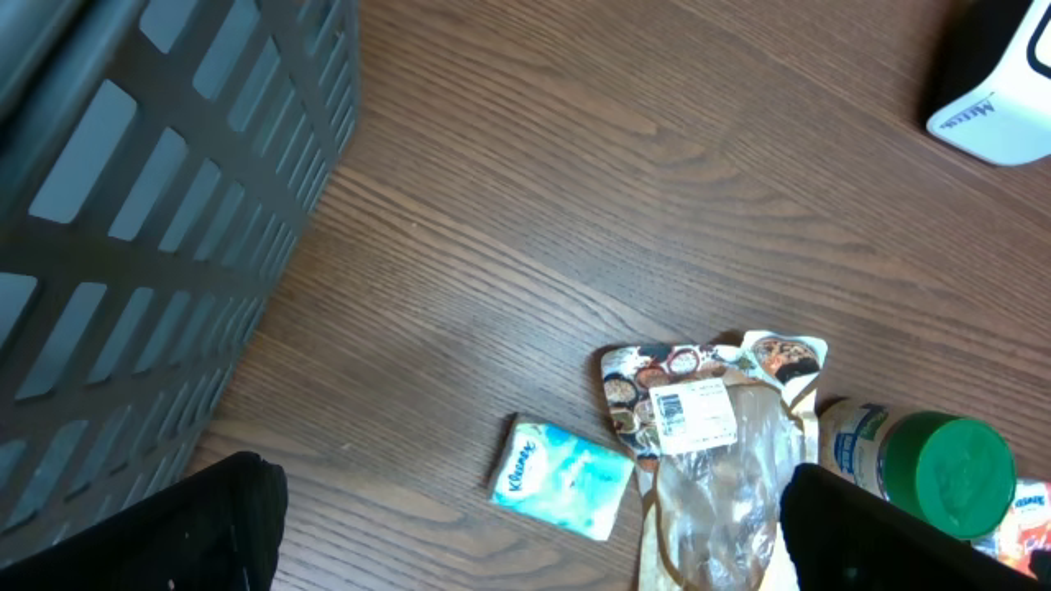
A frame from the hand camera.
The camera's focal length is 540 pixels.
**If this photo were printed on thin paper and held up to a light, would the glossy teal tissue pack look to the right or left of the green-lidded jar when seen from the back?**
right

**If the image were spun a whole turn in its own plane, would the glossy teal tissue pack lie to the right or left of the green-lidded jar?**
left

